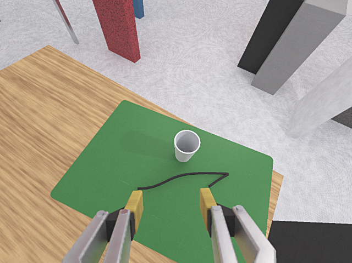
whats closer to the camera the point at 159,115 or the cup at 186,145 cup at 186,145
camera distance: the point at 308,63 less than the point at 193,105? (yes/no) no
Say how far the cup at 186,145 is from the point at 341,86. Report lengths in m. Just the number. 1.35
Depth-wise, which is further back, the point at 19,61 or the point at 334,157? point at 334,157
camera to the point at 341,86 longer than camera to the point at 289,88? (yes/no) no
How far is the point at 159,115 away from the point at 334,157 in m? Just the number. 1.76
